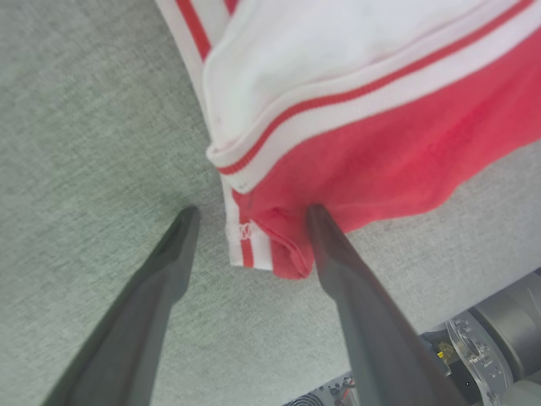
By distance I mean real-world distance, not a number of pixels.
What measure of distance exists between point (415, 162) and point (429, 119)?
0.02 metres

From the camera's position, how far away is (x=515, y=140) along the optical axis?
0.10 meters

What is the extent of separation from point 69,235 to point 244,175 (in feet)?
0.21

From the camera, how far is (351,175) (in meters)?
0.10

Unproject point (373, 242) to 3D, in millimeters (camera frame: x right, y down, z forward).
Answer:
(44, 17, 118)

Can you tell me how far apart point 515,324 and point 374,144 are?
39.8 centimetres

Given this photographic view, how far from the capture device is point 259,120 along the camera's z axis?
8.1 centimetres

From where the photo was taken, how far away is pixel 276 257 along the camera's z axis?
0.352 ft

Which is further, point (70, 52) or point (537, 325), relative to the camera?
point (537, 325)

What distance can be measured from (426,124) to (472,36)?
0.03m

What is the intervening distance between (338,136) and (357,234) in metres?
0.05

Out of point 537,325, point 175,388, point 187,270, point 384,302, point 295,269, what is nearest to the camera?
point 384,302

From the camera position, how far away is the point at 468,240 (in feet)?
0.42

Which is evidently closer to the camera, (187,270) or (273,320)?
(187,270)

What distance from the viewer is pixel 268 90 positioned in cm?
7.8

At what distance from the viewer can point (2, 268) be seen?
9.4 cm

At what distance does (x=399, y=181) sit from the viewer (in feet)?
0.33

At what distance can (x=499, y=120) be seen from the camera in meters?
0.10

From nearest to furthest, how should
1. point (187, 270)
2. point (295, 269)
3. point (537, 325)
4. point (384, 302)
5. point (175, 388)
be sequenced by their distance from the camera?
point (384, 302) → point (187, 270) → point (295, 269) → point (175, 388) → point (537, 325)

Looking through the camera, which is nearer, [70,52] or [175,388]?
[70,52]

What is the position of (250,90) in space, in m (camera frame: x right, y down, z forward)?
(-0.005, -0.032, 0.076)

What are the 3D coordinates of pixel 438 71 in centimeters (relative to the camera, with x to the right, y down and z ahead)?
(5.2, -4.0, 8.2)
